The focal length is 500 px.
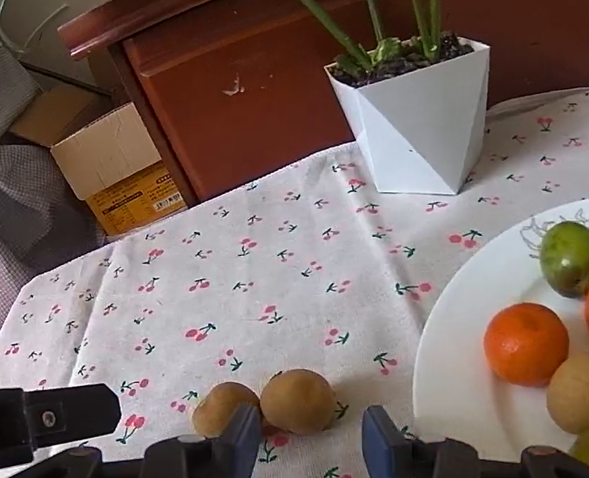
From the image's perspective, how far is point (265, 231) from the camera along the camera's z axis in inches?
13.14

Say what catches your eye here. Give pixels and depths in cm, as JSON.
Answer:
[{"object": "cherry-print tablecloth", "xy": [245, 284], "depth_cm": 28.9}, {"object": "leafy plant", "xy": [414, 128], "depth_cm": 27.4}]

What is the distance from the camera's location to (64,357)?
0.286 m

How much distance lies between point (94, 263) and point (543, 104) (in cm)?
37.4

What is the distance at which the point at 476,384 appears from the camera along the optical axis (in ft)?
0.562

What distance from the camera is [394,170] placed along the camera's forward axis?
307 millimetres

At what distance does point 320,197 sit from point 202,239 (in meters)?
0.087

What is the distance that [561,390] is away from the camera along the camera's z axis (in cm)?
14.2

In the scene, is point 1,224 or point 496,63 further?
point 1,224

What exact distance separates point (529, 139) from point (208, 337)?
0.253 metres

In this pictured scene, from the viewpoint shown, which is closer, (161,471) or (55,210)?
(161,471)

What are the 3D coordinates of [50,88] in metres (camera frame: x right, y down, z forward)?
(-0.375, -0.242, 0.695)

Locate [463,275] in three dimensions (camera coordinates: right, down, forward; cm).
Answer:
(7.4, 1.5, 21.4)

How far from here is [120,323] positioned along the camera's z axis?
0.979 feet

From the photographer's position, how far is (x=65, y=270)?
0.387 m

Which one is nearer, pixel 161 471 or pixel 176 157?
pixel 161 471

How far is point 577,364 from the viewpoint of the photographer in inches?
5.60

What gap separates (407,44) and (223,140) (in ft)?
0.501
